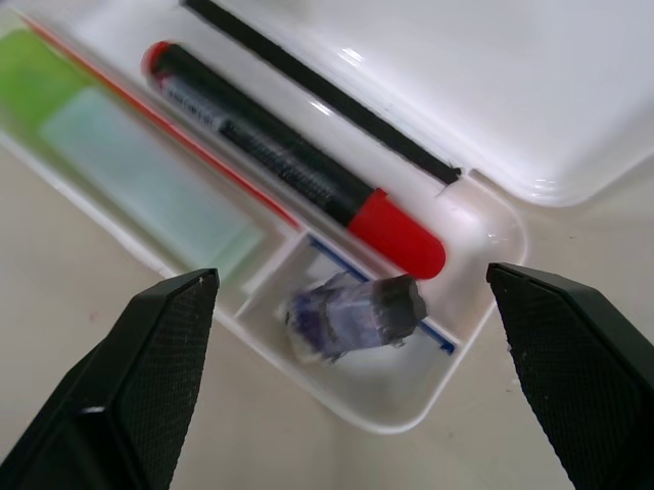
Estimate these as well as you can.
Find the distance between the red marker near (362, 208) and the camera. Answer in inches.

5.7

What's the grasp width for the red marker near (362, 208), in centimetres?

1.7

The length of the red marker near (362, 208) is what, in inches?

5.5

